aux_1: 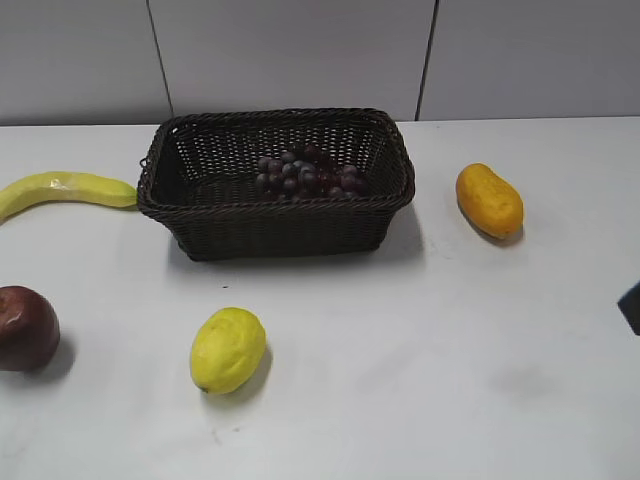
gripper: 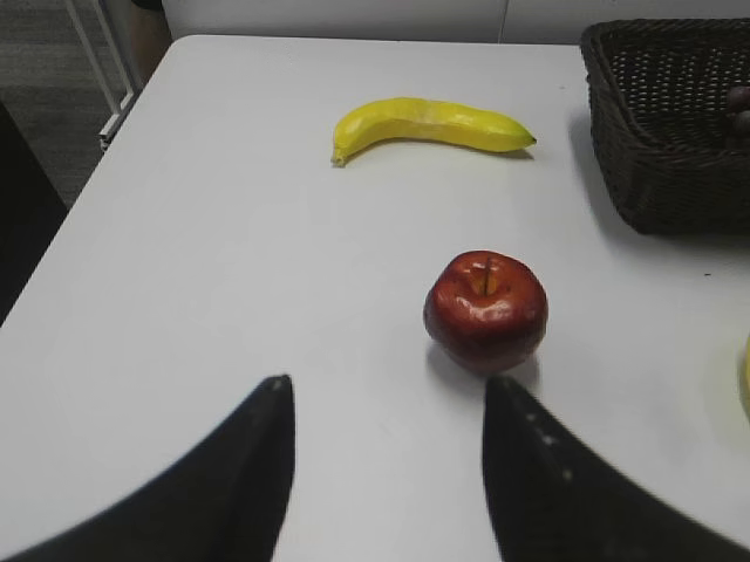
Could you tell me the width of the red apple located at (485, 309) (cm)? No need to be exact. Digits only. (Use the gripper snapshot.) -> 7
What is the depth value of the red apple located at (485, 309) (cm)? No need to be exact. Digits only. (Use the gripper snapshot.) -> 33
